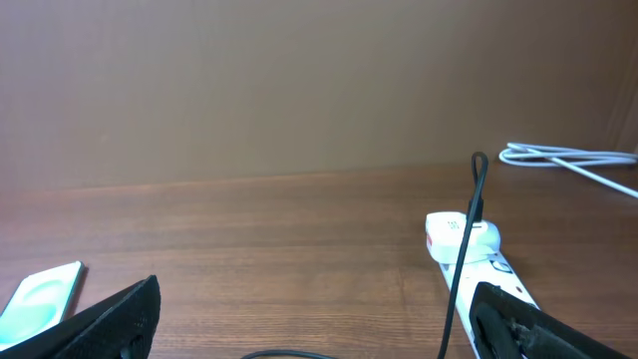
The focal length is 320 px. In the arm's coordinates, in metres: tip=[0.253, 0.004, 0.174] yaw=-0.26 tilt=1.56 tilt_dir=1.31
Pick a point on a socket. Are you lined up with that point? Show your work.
Socket: at (469, 250)
Going straight down, the gripper lands: below the picture
Gap right in the picture: about 0.142 m
Gap up in the picture: about 0.193 m
Picture right, in the arm's axes = (cos(yaw), sin(yaw)) = (cos(-0.26), sin(-0.26)) = (0.966, -0.257)
Picture up, in the arm's axes = (-sin(yaw), cos(yaw)) = (0.257, 0.966)
Move = gap right * picture right + gap up * picture up = 0.142 * (0.966, -0.257) + 0.193 * (0.257, 0.966) = (0.187, 0.150) m
Target = tip + move = (0.253, 0.004) + (0.187, 0.150) = (0.440, 0.154) m
Length of the move = sqrt(0.187^2 + 0.150^2) = 0.240 m
Lined up (within 0.02 m)? 0.240 >= 0.02, so no
